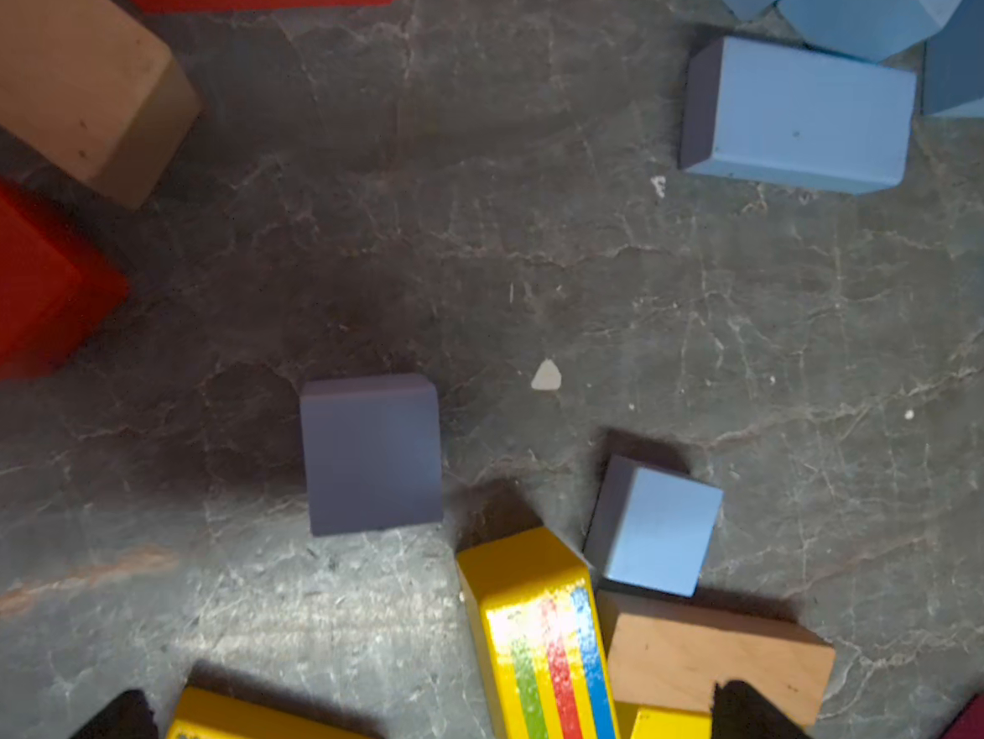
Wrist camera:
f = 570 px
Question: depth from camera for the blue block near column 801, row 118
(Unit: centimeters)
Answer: 14.9 centimeters

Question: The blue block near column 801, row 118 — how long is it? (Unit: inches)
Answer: 2.5 inches

